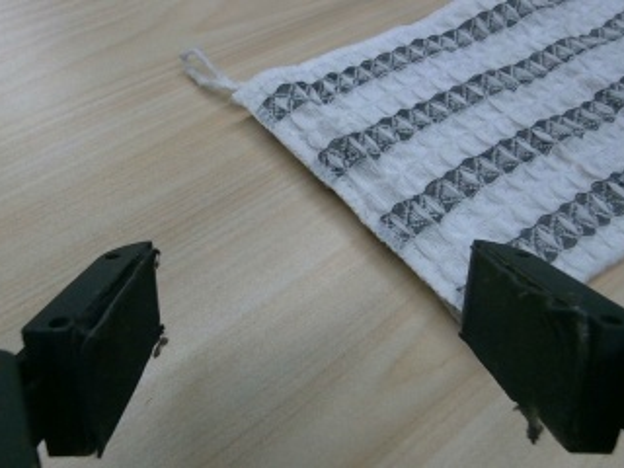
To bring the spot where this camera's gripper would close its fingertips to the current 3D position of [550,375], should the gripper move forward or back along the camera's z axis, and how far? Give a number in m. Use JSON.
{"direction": "back", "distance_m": 0.042}

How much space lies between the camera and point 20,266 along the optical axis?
0.423 feet

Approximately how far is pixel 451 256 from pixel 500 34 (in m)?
0.139

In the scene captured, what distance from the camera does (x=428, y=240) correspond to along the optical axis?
0.153 metres

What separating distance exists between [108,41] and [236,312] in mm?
146

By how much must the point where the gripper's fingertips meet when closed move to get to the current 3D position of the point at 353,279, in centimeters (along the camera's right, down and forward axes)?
(1.3, 0.8, 2.8)

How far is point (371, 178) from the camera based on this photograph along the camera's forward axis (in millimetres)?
164

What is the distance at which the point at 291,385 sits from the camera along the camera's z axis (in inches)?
4.80

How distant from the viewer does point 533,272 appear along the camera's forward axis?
0.266 feet

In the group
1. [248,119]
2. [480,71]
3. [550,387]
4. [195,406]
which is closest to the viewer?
[550,387]

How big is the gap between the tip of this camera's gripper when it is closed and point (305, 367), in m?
0.034

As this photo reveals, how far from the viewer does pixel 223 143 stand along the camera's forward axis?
0.165m

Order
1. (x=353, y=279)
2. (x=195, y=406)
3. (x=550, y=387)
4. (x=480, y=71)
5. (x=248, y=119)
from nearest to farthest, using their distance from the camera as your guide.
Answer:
1. (x=550, y=387)
2. (x=195, y=406)
3. (x=353, y=279)
4. (x=248, y=119)
5. (x=480, y=71)

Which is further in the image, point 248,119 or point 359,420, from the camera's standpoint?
point 248,119

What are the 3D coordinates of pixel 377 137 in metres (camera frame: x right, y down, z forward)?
(0.026, -0.039, 0.176)

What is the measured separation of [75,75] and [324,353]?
0.157m

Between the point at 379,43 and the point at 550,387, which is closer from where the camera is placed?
the point at 550,387

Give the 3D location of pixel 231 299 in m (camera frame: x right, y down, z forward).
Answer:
(-0.026, 0.021, 0.133)

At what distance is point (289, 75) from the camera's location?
188mm

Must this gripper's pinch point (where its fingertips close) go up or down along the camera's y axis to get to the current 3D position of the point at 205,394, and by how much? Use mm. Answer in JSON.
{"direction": "down", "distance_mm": 38}

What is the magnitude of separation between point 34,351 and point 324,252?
97mm

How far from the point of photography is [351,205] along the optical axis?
6.11 inches

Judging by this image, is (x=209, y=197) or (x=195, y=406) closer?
(x=195, y=406)

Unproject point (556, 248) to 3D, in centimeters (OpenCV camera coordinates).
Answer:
(8.7, 0.5, 15.8)

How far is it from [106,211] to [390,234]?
0.329ft

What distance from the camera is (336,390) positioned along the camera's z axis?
12.3cm

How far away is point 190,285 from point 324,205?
56 mm
